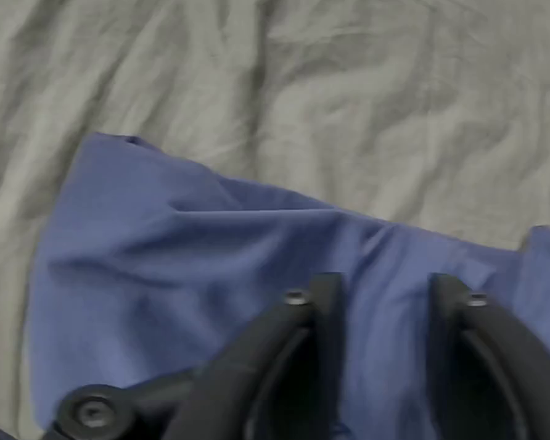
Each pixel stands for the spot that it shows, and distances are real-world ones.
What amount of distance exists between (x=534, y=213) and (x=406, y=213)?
16.2cm

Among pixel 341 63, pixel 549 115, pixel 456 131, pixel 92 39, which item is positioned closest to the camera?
pixel 92 39

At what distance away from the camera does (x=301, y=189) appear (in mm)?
196

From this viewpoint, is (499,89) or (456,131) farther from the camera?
(499,89)

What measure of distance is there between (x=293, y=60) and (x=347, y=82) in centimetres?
4.0

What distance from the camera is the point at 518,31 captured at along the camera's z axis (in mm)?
304

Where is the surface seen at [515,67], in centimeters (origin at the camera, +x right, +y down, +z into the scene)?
(25.6, -15.8, 28.8)

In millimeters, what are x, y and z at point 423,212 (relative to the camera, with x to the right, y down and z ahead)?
(99, -3, 224)

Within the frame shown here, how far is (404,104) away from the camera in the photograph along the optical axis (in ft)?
0.745

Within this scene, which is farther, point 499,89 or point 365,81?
point 499,89

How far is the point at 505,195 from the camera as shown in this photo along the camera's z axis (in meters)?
0.256

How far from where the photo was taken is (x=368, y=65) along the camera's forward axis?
22.0 cm

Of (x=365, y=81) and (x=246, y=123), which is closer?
(x=246, y=123)

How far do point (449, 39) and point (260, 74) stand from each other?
0.190 m

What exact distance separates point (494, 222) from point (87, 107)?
11.54 inches

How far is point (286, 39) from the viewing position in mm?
200

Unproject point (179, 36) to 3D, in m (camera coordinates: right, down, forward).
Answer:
(-0.059, -0.097, 0.178)

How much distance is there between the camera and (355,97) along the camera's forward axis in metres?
0.214

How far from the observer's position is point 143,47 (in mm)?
172

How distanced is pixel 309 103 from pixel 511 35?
0.972 feet

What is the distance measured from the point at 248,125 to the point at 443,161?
0.146 metres

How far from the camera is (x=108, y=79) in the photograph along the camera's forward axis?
0.166 meters

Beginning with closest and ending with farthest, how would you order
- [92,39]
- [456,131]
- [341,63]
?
1. [92,39]
2. [341,63]
3. [456,131]
